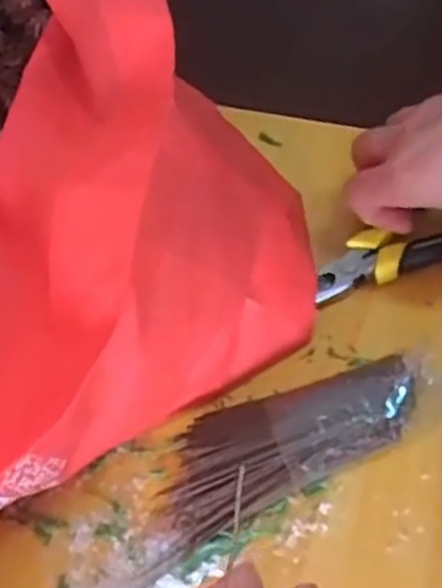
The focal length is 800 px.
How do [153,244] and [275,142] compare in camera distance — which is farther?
[275,142]

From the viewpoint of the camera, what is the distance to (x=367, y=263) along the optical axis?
16.74 inches

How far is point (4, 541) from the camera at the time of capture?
0.387 m

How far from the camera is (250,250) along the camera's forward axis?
379mm

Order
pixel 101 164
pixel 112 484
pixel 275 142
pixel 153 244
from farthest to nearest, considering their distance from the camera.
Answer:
pixel 275 142 > pixel 112 484 > pixel 153 244 > pixel 101 164

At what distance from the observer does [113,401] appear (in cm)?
34.2

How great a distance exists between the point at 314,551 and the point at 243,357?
90 millimetres

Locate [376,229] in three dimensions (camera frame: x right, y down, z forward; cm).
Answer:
(8.4, -3.5, 42.7)

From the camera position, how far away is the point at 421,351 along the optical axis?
40.2 centimetres

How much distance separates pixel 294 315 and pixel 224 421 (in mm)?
62

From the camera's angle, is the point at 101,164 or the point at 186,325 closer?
the point at 101,164

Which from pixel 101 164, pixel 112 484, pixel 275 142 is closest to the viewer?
pixel 101 164

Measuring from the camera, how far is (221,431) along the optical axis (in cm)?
38.1

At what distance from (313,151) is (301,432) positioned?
0.624 feet

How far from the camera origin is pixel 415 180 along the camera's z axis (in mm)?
381

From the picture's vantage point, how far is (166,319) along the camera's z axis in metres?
0.343

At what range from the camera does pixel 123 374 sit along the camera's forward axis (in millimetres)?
339

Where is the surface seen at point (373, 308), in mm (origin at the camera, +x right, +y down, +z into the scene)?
(80, 7, 418)

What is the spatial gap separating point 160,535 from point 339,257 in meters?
0.163

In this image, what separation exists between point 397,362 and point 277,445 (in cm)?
7.1

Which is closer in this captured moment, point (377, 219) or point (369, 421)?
point (369, 421)

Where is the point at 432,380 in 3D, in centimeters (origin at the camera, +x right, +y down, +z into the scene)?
(10.3, 4.1, 39.2)
